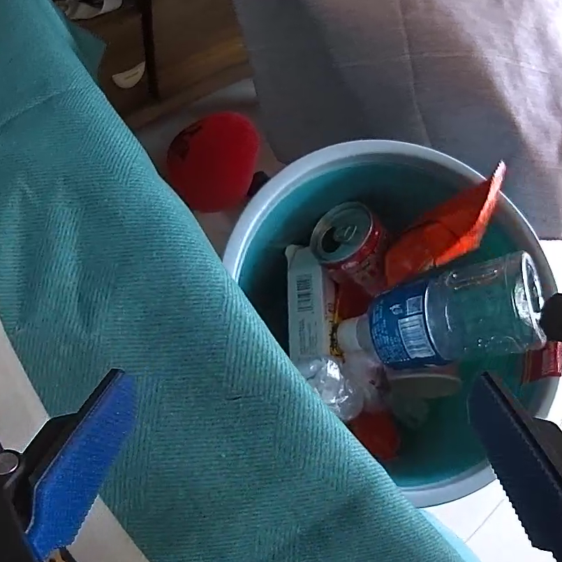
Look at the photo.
**Question:** After the wrist spins the camera half a turn around its viewing axis, where would the red ball @ x=215, y=149 be relative to the barcode @ x=306, y=296: left or right?
**Answer:** Right.

**Question:** Which way would a fan aimed from the barcode @ x=306, y=296 at the red ball @ x=215, y=149 push the air, left or right as seen by the camera?
**Answer:** Left.

**Question:** First claim: the red ball @ x=215, y=149 is closer to the camera than the barcode @ x=306, y=296. Second claim: the barcode @ x=306, y=296 is closer to the camera than the red ball @ x=215, y=149. Which should be rejected, the second claim or the first claim?
**Answer:** The first claim.

**Question:** Does dragging the teal cloth @ x=187, y=310 rightward take it away from the middle of the image?
**Answer:** No.

**Question:** If the red drink can @ x=348, y=243 and the red ball @ x=215, y=149 were lined up directly in front of the lens without changing how far each is from it, which would stay fully visible, the red drink can @ x=348, y=243 or the red ball @ x=215, y=149?
**Answer:** The red drink can.

